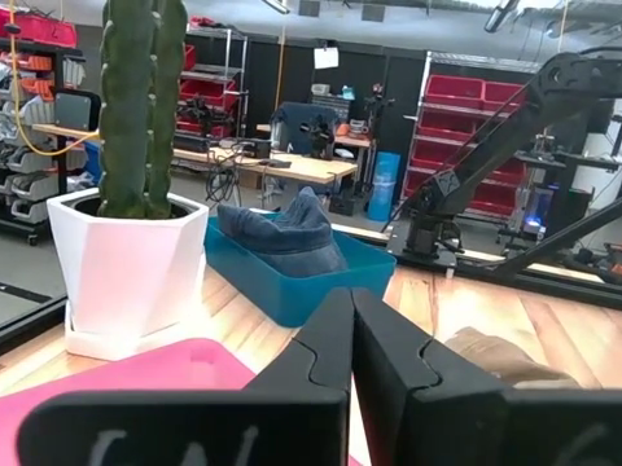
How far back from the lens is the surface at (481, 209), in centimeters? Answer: 473.7 centimeters.
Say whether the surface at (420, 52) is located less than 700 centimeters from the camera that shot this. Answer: Yes.
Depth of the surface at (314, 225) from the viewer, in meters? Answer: 0.586 meters.
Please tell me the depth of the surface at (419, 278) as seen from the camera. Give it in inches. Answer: 28.2 inches.
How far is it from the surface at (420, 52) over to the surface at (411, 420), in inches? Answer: 206.6 inches.
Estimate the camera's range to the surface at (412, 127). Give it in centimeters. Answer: 488.2 centimeters.
